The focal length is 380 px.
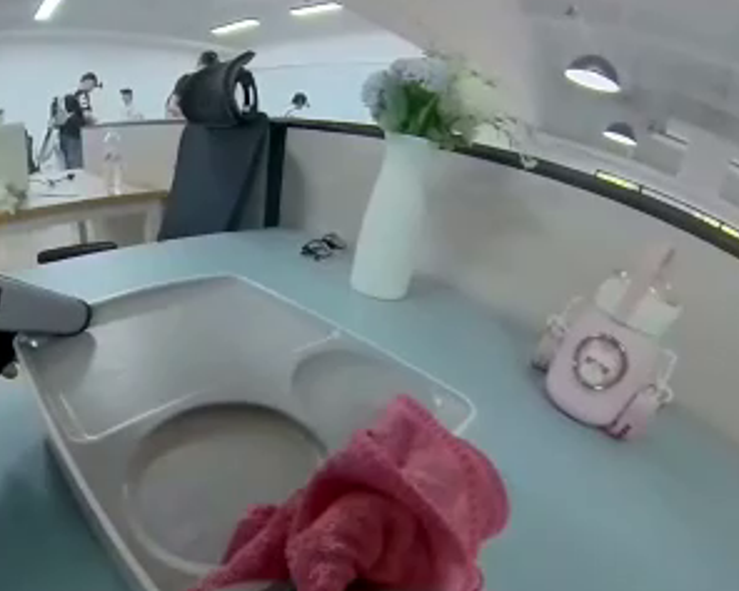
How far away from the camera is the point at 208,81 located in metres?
0.85

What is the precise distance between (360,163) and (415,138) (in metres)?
0.29

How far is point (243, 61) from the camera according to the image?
0.79 m

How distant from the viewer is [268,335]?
25.4 centimetres

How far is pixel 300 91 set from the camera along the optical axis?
5.00m

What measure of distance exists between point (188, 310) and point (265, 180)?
2.427ft

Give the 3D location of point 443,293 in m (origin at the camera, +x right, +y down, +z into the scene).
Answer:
(0.129, -0.006, 0.668)

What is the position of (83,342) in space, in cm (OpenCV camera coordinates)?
(-18.7, 2.2, 20.7)

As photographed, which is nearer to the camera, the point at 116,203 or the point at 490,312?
the point at 490,312

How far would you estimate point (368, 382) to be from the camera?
0.736 ft

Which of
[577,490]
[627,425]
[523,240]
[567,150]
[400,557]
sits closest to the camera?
[400,557]

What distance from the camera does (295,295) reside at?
0.54 meters

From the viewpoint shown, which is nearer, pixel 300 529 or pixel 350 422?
pixel 300 529

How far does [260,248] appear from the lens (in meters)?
0.72

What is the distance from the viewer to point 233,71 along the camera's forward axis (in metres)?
0.78

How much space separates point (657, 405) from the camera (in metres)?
0.33

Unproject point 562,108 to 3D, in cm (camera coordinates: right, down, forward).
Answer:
(253.5, -256.2, 478.0)

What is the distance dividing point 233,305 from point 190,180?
2.749 ft

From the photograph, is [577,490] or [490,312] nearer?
[577,490]

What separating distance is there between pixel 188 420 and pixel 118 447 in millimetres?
36

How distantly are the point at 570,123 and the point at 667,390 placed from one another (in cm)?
562.7

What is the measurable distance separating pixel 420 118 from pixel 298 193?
48.3 cm

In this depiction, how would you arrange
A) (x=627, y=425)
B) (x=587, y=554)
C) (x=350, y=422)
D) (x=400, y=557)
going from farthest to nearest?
(x=627, y=425), (x=587, y=554), (x=350, y=422), (x=400, y=557)
